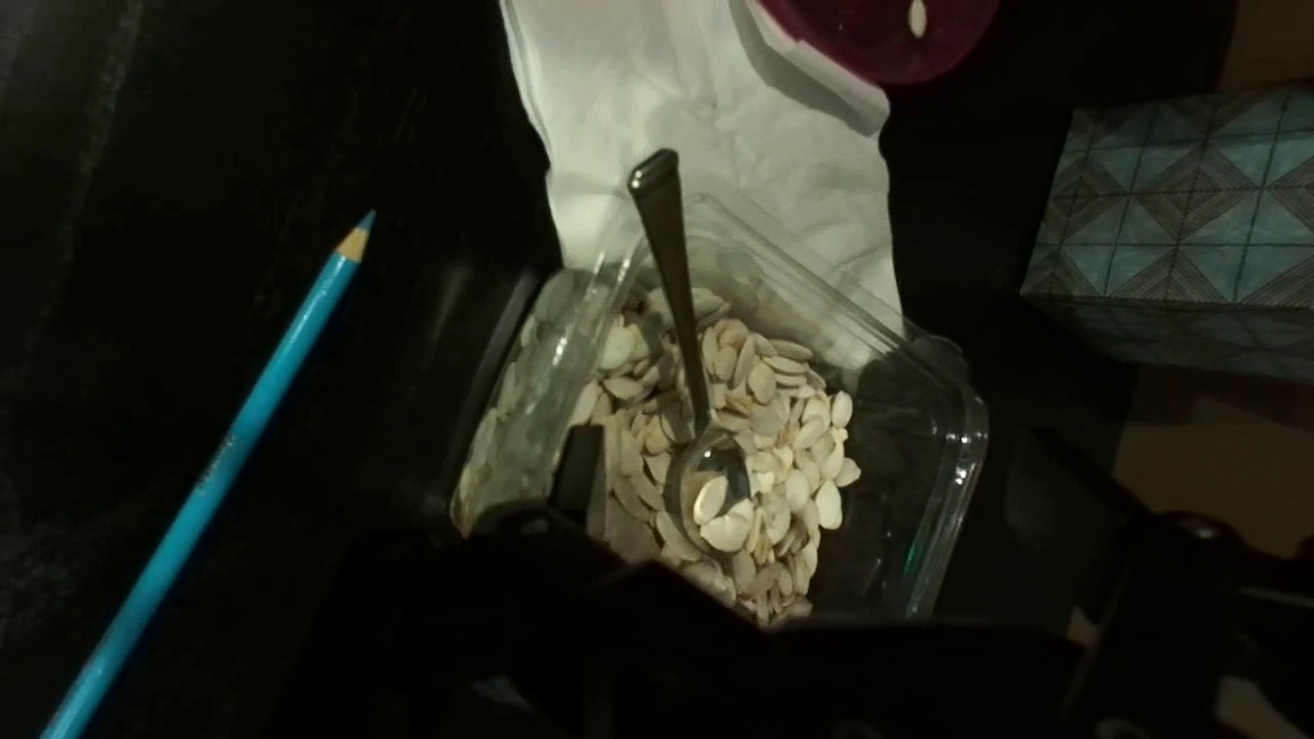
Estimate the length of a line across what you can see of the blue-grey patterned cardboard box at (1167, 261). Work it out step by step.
Real size: about 14.5 cm
Edge pixels: (1167, 102), (1167, 364)
Size in pixels = 364 - 102 = 262 px
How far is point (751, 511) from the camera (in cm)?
27.4
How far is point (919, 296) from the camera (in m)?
0.365
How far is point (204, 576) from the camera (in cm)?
19.6
